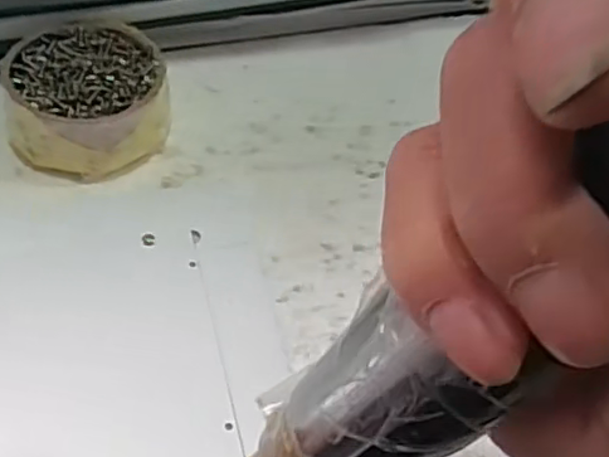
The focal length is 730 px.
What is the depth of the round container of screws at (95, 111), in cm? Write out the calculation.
Edges: (5, 103), (170, 103)
True size ≈ 8.8 cm
Size in the image = 170 − 5 = 165 px
Distance from the camera = focal length × true size / size in the image = 730 × 8.8 / 165 = 38.9 cm
